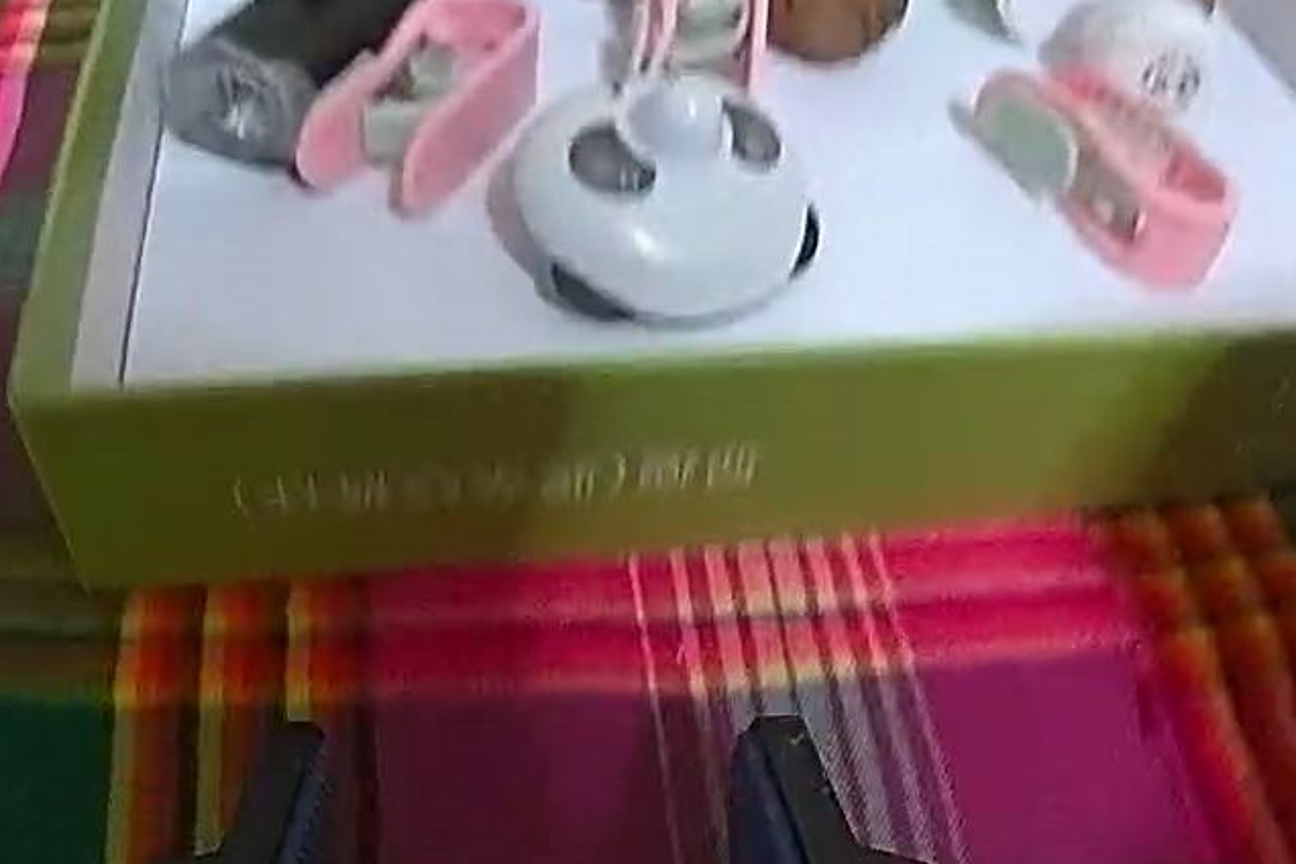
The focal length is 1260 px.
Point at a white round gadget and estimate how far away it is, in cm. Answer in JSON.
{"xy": [663, 194], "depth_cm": 17.1}
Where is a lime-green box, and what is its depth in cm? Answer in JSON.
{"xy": [312, 424], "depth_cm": 12.8}
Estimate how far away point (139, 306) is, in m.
0.178
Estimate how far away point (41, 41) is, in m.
0.226
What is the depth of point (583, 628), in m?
0.147
